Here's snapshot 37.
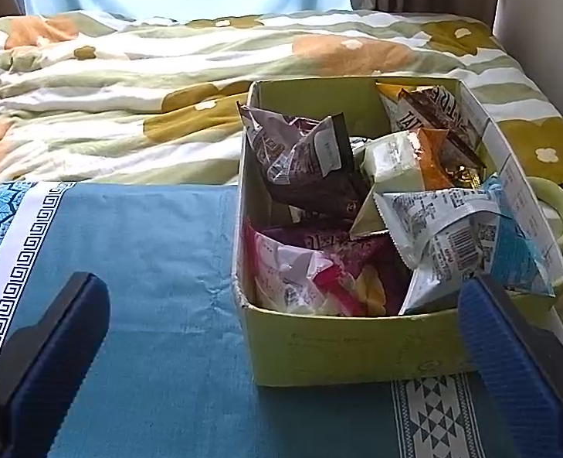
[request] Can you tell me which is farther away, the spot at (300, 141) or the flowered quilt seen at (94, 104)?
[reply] flowered quilt seen at (94, 104)
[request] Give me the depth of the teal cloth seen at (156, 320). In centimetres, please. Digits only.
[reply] 45.1
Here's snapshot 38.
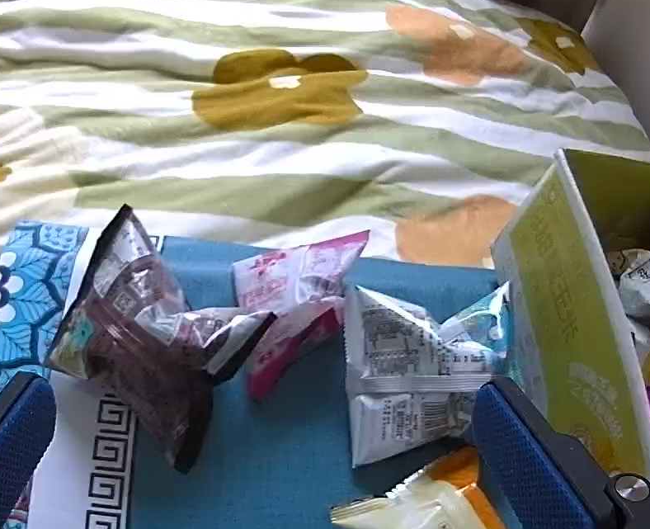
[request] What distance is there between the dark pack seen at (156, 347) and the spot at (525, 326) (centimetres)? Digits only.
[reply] 25.5
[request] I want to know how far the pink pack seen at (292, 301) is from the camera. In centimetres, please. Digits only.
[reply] 30.5
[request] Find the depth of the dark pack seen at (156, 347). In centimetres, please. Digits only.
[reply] 25.2
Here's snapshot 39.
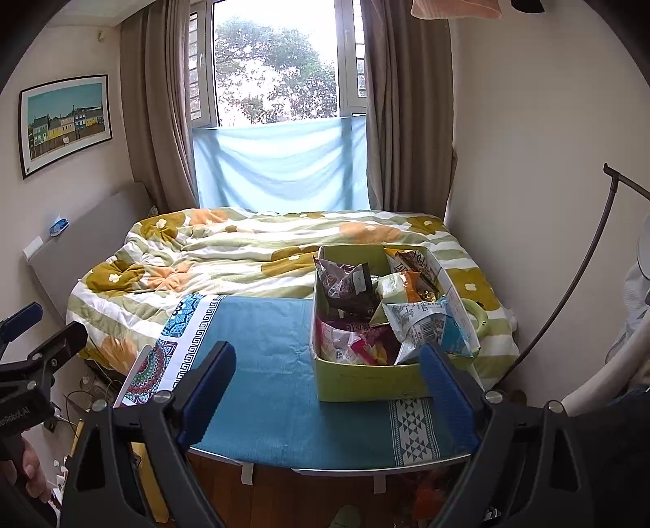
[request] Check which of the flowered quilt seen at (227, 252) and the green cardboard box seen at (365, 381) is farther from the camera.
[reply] flowered quilt
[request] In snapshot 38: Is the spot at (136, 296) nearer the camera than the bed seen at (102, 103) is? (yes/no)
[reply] Yes.
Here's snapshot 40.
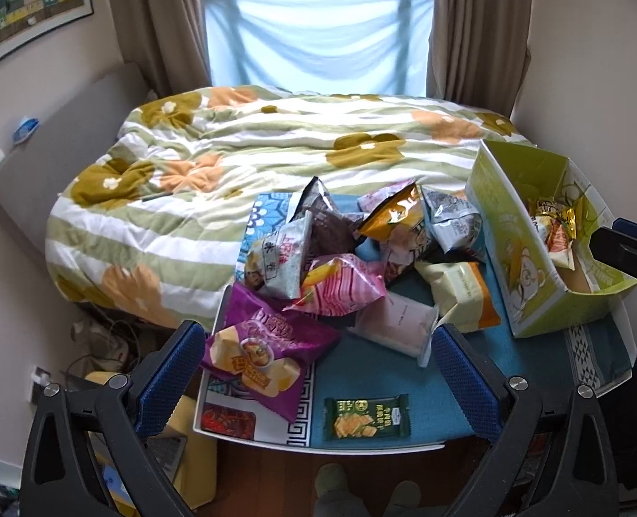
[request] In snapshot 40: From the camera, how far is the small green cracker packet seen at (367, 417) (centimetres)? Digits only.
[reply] 27.1
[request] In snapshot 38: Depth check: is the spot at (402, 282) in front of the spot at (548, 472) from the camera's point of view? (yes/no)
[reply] No.
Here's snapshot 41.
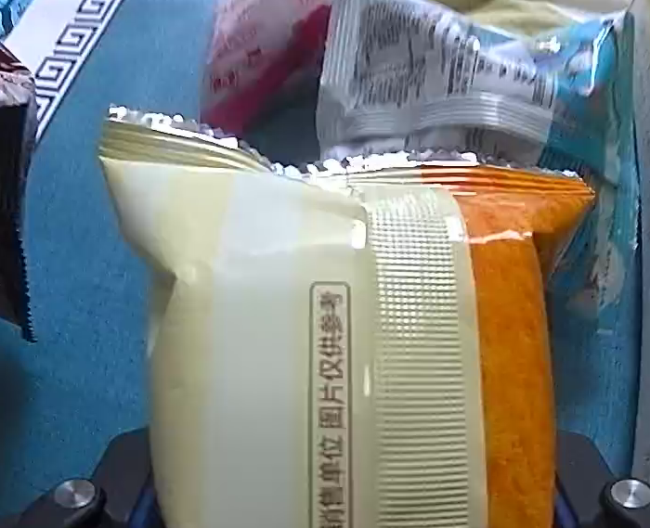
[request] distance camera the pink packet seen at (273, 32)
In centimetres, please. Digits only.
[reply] 21.4
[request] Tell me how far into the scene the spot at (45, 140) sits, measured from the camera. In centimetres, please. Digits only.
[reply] 24.0
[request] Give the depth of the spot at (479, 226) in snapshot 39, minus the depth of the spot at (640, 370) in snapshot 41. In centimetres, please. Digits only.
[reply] 89.8
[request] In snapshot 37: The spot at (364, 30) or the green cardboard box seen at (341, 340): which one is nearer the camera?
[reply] green cardboard box seen at (341, 340)
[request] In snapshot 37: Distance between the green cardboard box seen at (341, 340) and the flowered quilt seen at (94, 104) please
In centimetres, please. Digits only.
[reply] 95.4
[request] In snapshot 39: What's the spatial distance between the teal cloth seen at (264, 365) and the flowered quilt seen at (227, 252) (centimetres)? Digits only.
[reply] 81.7
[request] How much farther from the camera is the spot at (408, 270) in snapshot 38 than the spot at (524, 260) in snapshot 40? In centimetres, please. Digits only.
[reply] 14.1
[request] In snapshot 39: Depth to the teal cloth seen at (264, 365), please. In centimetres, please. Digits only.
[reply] 44.4
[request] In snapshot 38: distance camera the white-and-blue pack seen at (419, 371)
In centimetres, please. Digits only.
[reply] 29.2
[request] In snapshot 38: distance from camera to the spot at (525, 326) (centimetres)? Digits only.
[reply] 35.2
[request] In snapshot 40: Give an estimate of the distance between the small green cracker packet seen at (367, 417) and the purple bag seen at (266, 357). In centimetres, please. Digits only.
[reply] 13.3
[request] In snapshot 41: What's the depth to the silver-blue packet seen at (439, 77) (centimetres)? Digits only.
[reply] 16.7
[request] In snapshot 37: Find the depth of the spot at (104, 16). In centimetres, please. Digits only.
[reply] 137.9
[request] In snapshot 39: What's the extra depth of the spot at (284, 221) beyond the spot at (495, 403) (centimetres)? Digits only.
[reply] 128.0
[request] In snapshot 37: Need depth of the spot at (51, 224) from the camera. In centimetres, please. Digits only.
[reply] 54.6
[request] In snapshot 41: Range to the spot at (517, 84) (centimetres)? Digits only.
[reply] 16.0
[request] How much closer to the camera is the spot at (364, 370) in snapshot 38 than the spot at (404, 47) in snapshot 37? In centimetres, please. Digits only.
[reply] 77.6
